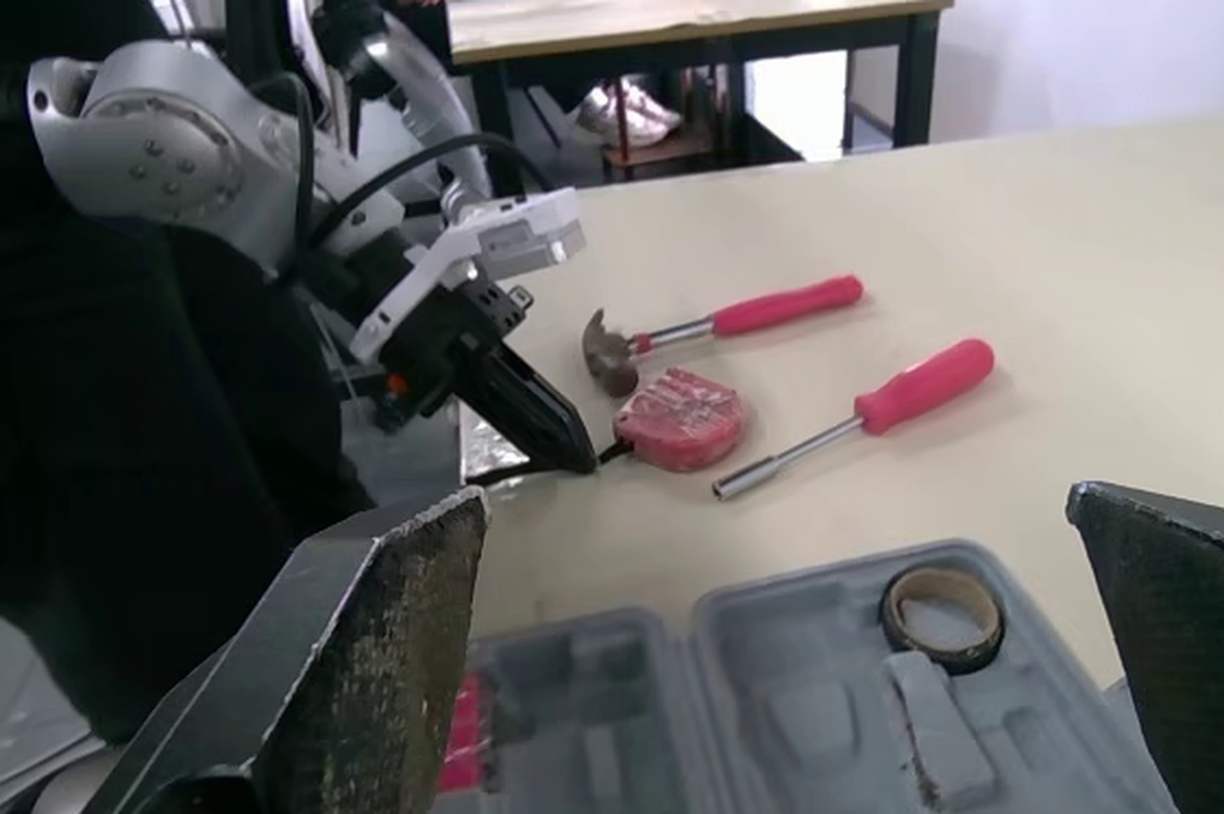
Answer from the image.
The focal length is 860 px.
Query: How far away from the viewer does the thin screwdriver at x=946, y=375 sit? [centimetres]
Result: 42.3 centimetres or so.
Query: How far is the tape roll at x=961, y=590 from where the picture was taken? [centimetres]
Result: Approximately 31.0 centimetres.
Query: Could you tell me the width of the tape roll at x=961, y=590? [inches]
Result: I'd say 1.7 inches.
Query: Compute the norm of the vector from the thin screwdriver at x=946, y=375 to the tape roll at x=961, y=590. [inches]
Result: Roughly 5.7 inches in a straight line.
